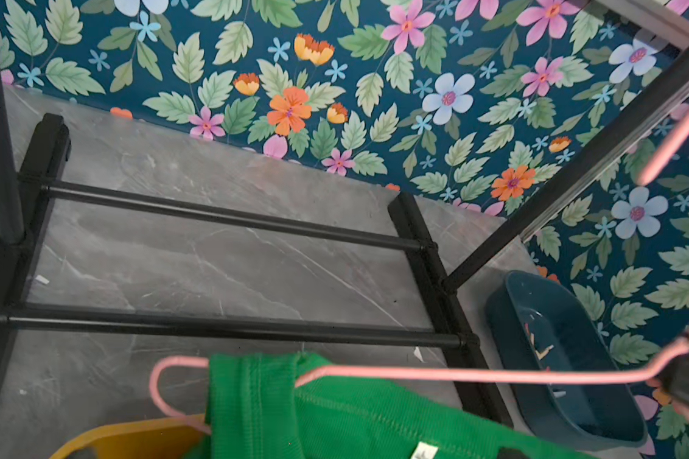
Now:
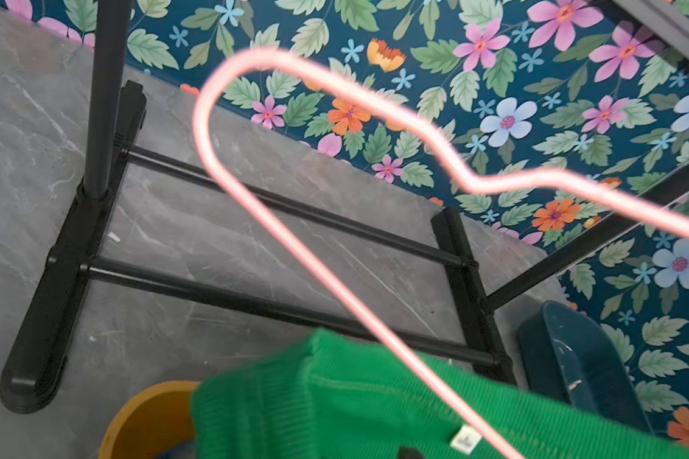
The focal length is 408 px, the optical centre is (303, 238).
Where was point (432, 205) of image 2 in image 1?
[388, 192]
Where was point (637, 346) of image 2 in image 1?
[607, 301]
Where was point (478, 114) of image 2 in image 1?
[417, 94]
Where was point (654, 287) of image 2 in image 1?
[615, 239]
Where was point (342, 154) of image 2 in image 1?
[290, 155]
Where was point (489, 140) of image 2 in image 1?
[433, 118]
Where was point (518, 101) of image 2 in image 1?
[455, 76]
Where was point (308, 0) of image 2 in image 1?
[224, 4]
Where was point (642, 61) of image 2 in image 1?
[569, 19]
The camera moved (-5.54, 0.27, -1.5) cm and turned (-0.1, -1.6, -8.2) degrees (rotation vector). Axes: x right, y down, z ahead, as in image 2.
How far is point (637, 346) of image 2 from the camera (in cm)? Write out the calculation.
Match in image 1: (607, 301)
Lens distortion: small
Without the rotation = (607, 301) rotated by (0.1, 1.6, 8.2) degrees = (613, 346)
Disparity in x = 613 - 637 = -24 px
Pixels from centre = 613 - 303 = 310 px
Depth = (focal length * move right - pixels from centre * move ahead) / disparity = (408 * (-5.54) - 310 * (-1.5)) / (-24) = (-2260.32 - (-465)) / (-24) = -1795.32 / (-24) = 74.8 cm
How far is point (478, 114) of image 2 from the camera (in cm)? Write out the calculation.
Match in image 1: (417, 94)
Lens distortion: small, but non-square pixels can throw off triangulation
Depth by eye ~ 68.3 cm
